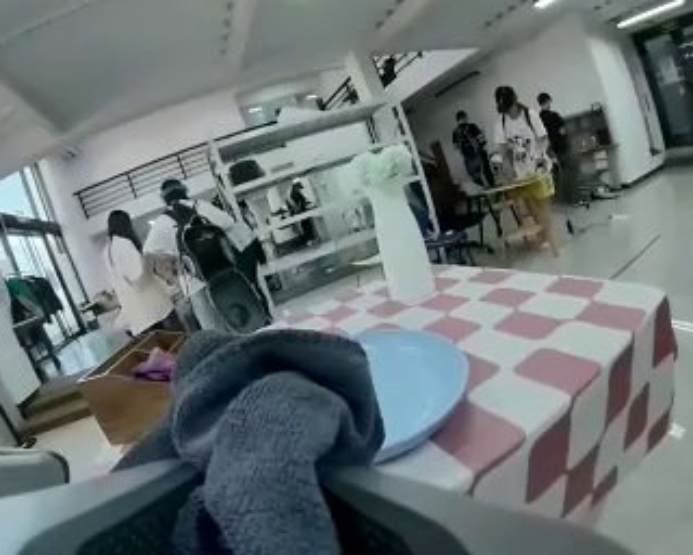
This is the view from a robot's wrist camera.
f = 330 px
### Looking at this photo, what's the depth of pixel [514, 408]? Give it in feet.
1.0 ft.

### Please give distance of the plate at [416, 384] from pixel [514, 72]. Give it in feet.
18.6 ft.

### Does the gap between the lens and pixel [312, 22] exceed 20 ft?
No.

